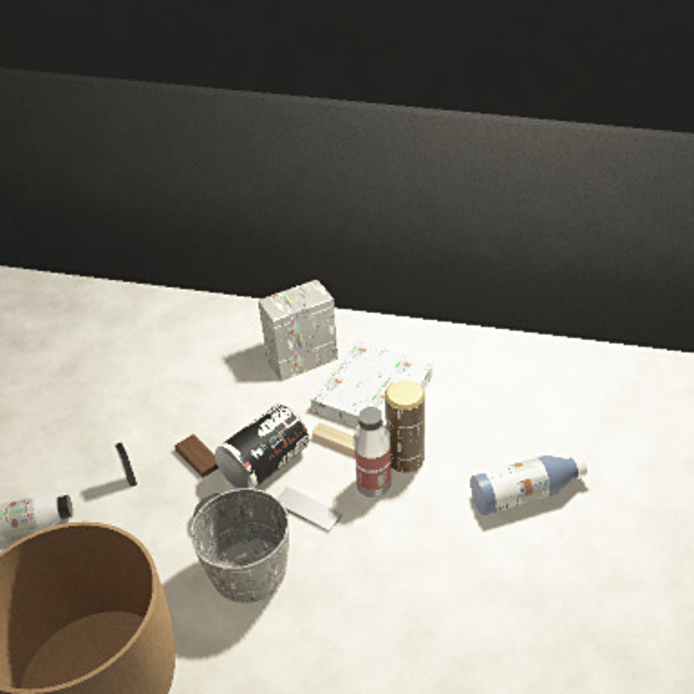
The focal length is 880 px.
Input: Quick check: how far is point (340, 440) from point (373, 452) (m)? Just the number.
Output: 0.126
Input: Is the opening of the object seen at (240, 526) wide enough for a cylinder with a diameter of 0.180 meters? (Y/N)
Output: N.
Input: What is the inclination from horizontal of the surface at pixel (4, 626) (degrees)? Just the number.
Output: 86
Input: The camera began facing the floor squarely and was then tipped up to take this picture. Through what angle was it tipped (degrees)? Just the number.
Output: 48
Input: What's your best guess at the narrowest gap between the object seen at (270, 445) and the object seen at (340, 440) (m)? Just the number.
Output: 0.019
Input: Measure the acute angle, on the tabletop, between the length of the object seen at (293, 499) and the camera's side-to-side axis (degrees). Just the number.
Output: 34
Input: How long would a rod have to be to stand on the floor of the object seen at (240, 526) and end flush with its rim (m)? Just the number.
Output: 0.088
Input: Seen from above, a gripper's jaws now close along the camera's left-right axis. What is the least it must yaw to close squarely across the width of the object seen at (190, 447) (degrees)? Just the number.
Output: 38
